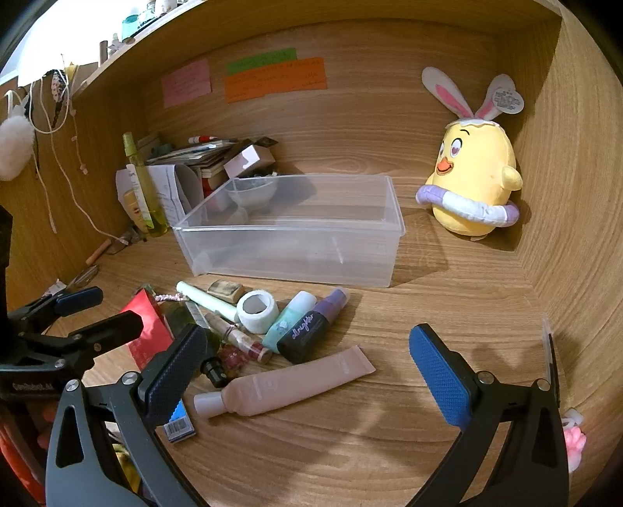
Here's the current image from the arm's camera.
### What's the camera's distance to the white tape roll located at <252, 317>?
213 millimetres

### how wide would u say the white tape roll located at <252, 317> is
40 millimetres

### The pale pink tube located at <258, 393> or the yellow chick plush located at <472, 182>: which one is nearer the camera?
The pale pink tube

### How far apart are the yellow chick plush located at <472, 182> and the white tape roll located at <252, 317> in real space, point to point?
303 millimetres

